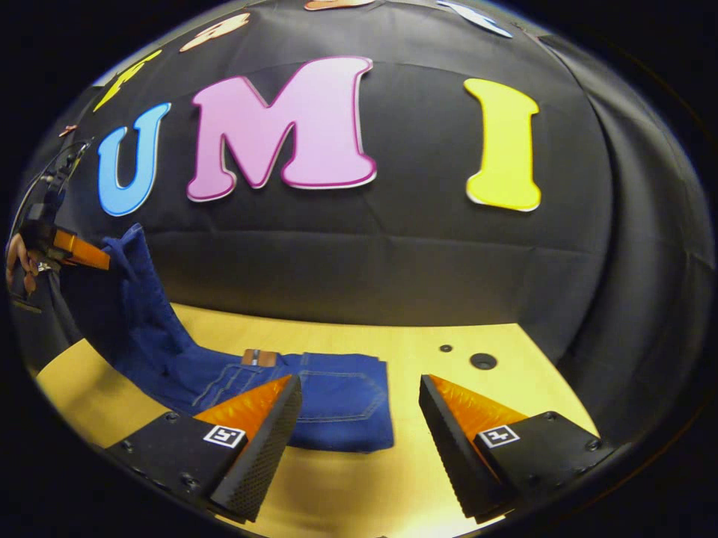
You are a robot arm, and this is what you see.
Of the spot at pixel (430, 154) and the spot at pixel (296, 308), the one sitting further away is the spot at pixel (296, 308).
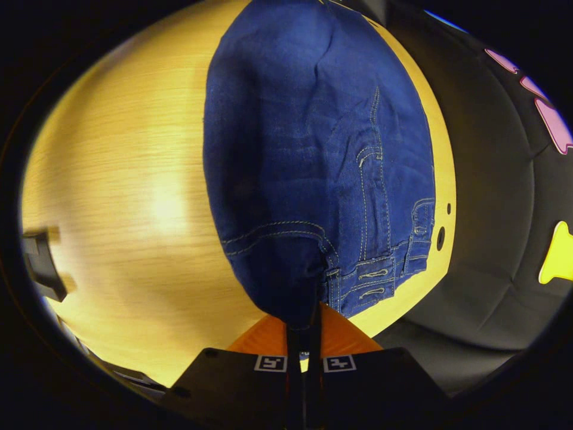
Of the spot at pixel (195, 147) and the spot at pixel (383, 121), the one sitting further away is the spot at pixel (383, 121).
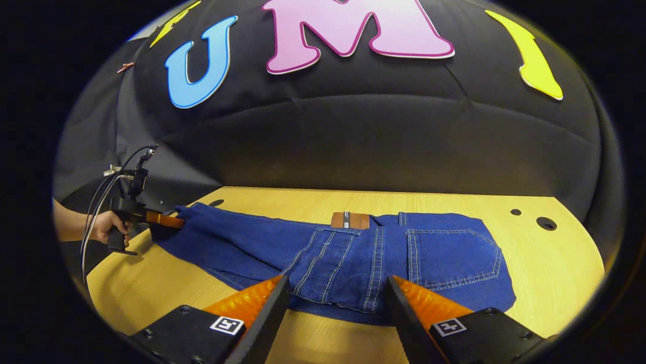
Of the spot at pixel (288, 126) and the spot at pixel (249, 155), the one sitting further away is the spot at pixel (249, 155).
